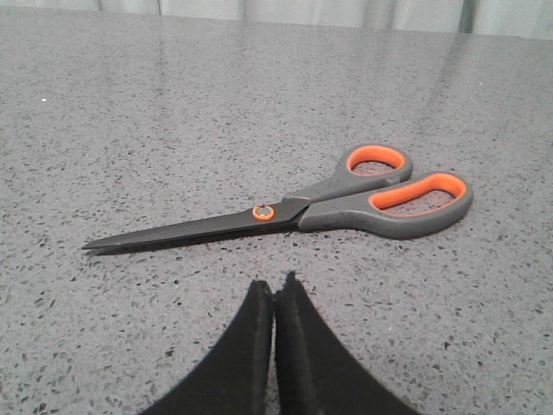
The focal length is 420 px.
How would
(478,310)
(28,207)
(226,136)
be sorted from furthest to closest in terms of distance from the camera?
(226,136)
(28,207)
(478,310)

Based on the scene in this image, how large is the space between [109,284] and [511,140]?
29.2 cm

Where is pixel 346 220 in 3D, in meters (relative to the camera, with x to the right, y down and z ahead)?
(0.035, 0.015, 0.213)

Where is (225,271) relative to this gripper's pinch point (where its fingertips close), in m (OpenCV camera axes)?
(-0.022, 0.002, 0.069)

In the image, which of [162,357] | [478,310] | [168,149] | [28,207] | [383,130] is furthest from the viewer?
[383,130]

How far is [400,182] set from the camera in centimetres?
24.1

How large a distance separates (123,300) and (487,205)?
0.199 metres

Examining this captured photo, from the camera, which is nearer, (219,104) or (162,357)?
(162,357)

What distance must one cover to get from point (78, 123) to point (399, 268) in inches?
8.94

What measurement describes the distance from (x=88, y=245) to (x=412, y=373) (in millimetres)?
140

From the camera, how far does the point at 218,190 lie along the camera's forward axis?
0.236 metres

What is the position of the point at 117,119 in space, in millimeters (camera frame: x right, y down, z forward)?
(-111, -49, 298)

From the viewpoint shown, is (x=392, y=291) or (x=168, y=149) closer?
(x=392, y=291)

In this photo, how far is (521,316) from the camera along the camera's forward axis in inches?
6.96

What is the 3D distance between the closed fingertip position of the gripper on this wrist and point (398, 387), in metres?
0.062

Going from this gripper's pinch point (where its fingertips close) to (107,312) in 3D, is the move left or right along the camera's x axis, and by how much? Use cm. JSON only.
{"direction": "left", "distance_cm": 6.4}

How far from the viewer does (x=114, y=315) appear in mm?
162

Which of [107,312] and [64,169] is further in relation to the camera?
[64,169]

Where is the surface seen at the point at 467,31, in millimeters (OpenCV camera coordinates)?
(273, -227, 615)

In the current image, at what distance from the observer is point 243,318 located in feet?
0.296

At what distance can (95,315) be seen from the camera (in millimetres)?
162

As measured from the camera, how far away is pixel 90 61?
1.287 ft

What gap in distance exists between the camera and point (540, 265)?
20.4cm

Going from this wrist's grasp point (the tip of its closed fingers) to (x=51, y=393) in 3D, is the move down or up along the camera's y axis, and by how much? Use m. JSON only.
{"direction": "down", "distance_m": 0.031}

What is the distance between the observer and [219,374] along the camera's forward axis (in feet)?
0.231

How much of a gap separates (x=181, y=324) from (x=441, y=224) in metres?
0.135

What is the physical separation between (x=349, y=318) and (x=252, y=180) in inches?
4.18
